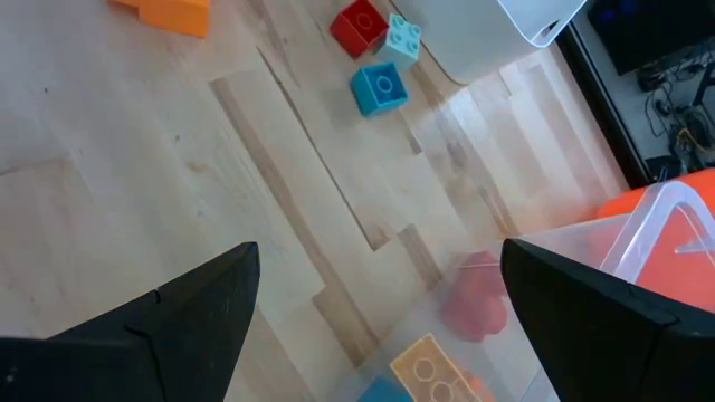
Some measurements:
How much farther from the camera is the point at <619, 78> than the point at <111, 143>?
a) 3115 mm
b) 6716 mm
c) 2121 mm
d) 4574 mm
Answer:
c
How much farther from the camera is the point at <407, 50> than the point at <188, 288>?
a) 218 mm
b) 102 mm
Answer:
a
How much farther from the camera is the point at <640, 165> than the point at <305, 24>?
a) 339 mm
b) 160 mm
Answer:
b
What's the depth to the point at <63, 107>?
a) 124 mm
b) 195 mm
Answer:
b
